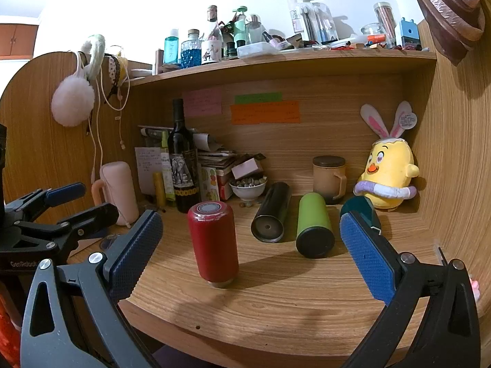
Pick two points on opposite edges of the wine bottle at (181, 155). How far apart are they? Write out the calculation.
Physical size ≈ 6.8 cm
Opposite edges: (169, 157), (196, 153)
Size in pixels = √((196 − 169)² + (157 − 153)²) = 27 px
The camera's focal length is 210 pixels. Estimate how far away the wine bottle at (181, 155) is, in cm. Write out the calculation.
Depth = focal length × physical size / size in pixels = 210 × 6.8 / 27 = 52.9 cm
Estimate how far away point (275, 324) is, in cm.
19.6
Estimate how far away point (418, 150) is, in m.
0.405
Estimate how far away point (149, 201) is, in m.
0.602
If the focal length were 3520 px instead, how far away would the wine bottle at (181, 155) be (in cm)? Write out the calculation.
Depth = focal length × physical size / size in pixels = 3520 × 6.8 / 27 = 886.5 cm
